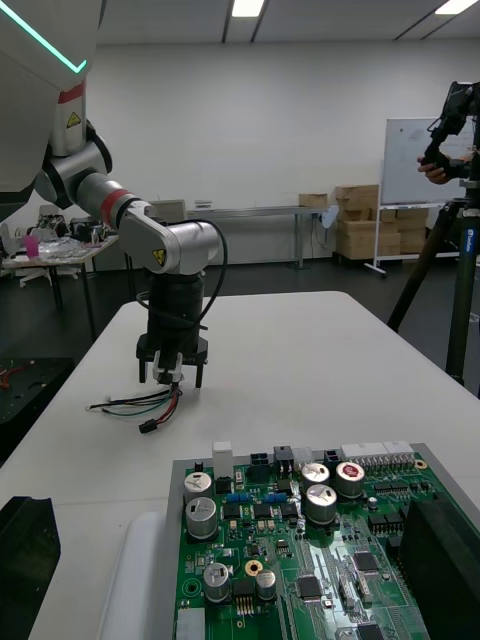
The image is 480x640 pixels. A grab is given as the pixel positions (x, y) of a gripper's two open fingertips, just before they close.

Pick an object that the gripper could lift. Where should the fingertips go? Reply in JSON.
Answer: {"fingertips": [[212, 620], [246, 560]]}

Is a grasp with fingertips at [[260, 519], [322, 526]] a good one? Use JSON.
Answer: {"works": false, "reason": "finger_hits_object"}

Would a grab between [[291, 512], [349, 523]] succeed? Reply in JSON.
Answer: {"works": true}

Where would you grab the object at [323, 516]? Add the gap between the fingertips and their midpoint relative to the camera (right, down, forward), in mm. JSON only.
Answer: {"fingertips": [[287, 506], [353, 516]], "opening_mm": 39, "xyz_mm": [52, 115, 236]}

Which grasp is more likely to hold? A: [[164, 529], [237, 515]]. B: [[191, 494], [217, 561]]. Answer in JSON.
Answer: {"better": "A", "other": "blocked"}

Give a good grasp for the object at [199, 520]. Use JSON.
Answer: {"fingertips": [[165, 534], [236, 515]]}

